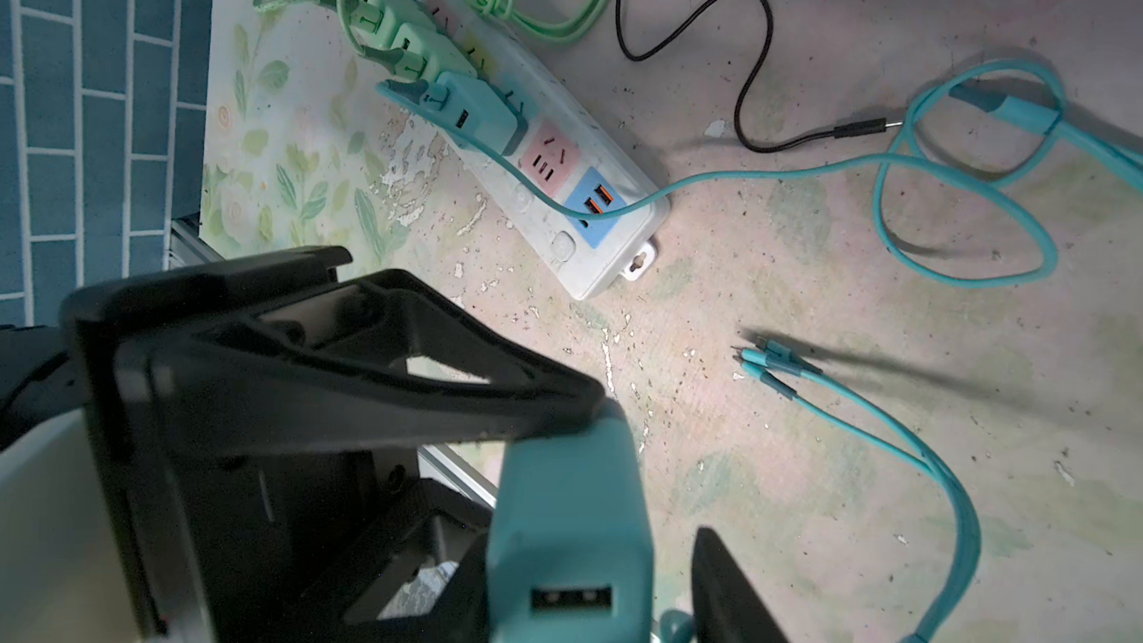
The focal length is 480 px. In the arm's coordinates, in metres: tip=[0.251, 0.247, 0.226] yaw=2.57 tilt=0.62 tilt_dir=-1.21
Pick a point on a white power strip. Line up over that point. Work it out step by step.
White power strip: at (571, 160)
Going straight down, the gripper lands at: (585, 555)
Offset right in the image ≈ -0.112 m
Offset up in the image ≈ 0.095 m
Image right, in the arm's axes = (cos(yaw), sin(yaw)) = (cos(2.57), sin(2.57)) = (-0.841, 0.541)
Image up, in the arm's axes = (-sin(yaw), cos(yaw)) = (-0.541, -0.841)
Move = offset right · image right + offset up · image up = -0.112 · (-0.841, 0.541) + 0.095 · (-0.541, -0.841) = (0.043, -0.140) m
Goal = tip + move = (0.251, 0.247) + (0.043, -0.140) = (0.294, 0.107) m
Distance to move = √(0.043² + (-0.140)²) = 0.146 m
Lined up to begin with (within 0.02 m)? 0.146 ≥ 0.02, so no
